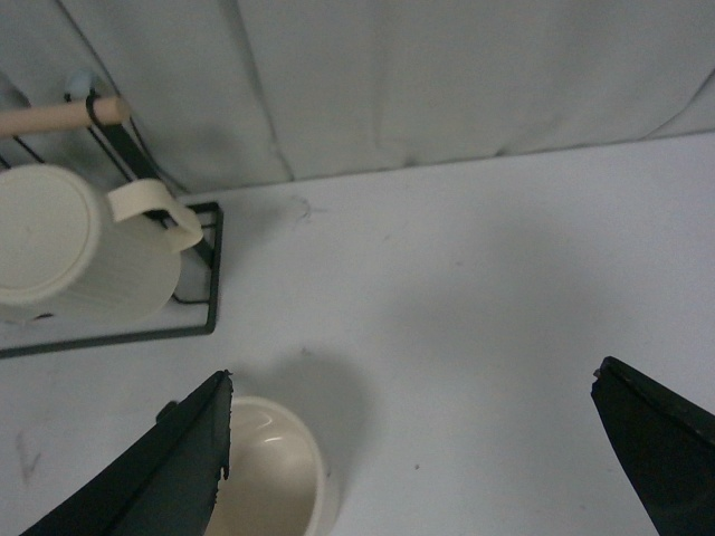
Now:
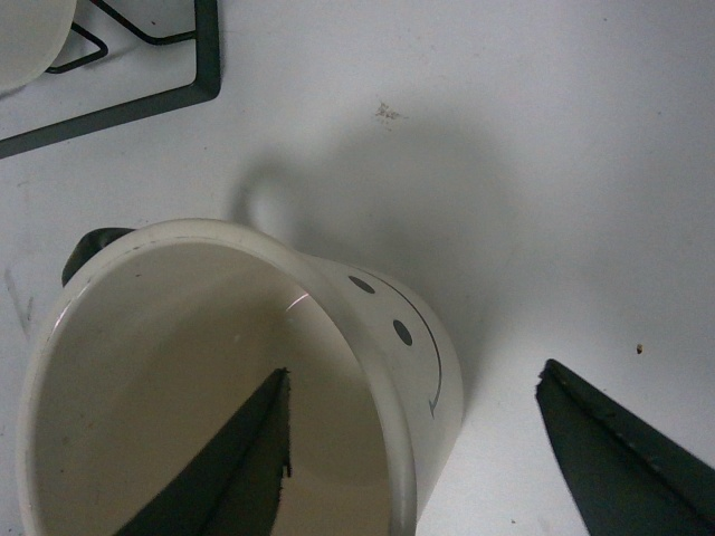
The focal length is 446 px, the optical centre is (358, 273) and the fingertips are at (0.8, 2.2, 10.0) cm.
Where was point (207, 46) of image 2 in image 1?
[213, 308]
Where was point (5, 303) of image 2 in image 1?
[10, 458]
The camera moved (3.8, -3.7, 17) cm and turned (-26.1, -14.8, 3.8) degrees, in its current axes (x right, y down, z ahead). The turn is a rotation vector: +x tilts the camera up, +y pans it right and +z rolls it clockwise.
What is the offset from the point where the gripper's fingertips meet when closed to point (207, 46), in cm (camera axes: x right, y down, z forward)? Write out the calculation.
Same point in image 1: (213, 308)
Lens distortion: small
Without the rotation = (213, 308) rotated by (26.1, 14.8, -3.8) degrees = (325, 105)
Shift in x = 325 - 207 = 118 px
Pixels from centre = 325 - 358 = -33 px
Depth = (focal length * move right - pixels from centre * move ahead) / shift = (446 * 3.8 - (-33) * 17) / 118 = (1694.8 - (-561)) / 118 = 2255.8 / 118 = 19.1 cm
Right of the camera = (x - centre x) * depth / focal length = (207 - 358) * 19.1 / 446 = -6.5 cm
Down from the camera = (y - centre y) * depth / focal length = (46 - 273) * 19.1 / 446 = -9.7 cm
From the fingertips = (right, down, depth) - fingertips = (-6.5, -9.7, 19.1) - (0.8, 2.2, 10.0) = (-7.3, -11.9, 9.1) cm
Would the fingertips close on that exact spot? no
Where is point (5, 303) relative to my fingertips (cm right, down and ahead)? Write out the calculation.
Same point in image 1: (10, 458)
Lens distortion: small
Without the rotation = (10, 458) rotated by (26.1, 14.8, -3.8) degrees = (189, 249)
Shift in x = 189 - 5 = 184 px
Pixels from centre = 189 - 358 = -169 px
Depth = (focal length * move right - pixels from centre * move ahead) / shift = (446 * 3.8 - (-169) * 17) / 184 = (1694.8 - (-2873)) / 184 = 4567.8 / 184 = 24.8 cm
Right of the camera ~ -19.9 cm
Down from the camera ~ 1.7 cm
From the fingertips = (right, down, depth) - fingertips = (-19.9, 1.7, 24.8) - (0.8, 2.2, 10.0) = (-20.7, -0.5, 14.8) cm
Would the fingertips close on that exact spot? no
